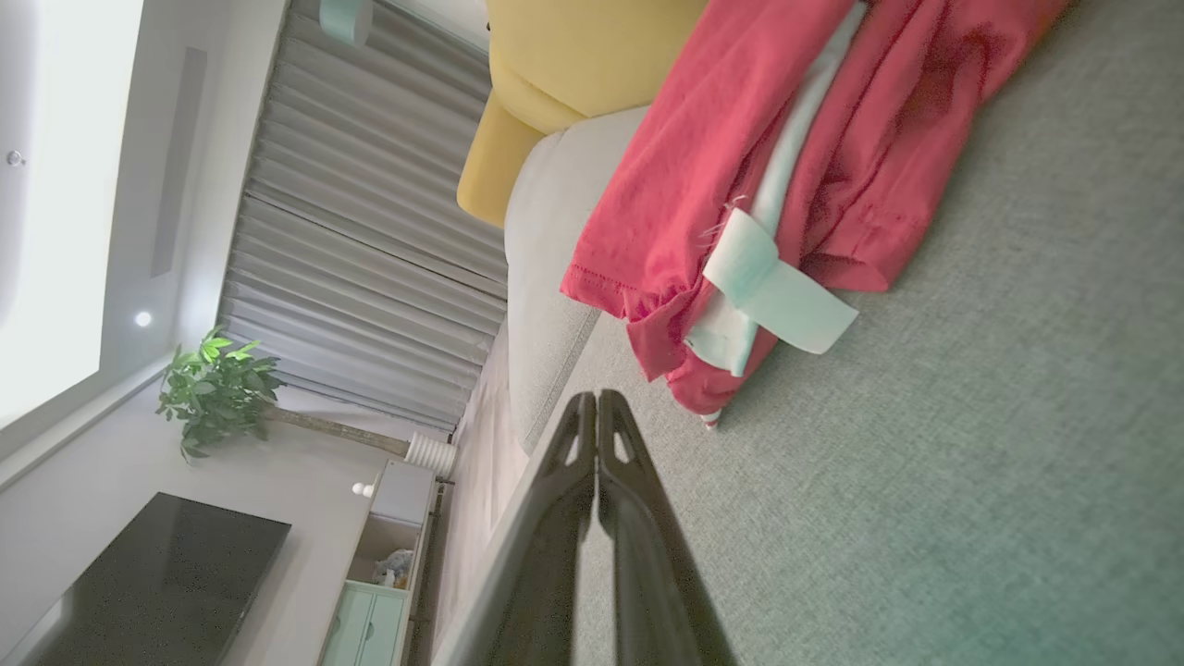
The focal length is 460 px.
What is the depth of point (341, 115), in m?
3.090
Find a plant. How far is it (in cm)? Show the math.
Location: (216, 394)
Edge pixels: (202, 340), (232, 437)
Size in the image = √((232 − 202)² + (437 − 340)²) = 102 px
True size ≈ 67.6 cm
Depth = focal length × true size ÷ size in the image = 460 × 67.6 ÷ 102 = 304.9 cm
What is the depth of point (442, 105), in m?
3.170
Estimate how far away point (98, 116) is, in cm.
216.7
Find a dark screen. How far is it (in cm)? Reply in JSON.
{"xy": [158, 574], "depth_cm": 205.3}
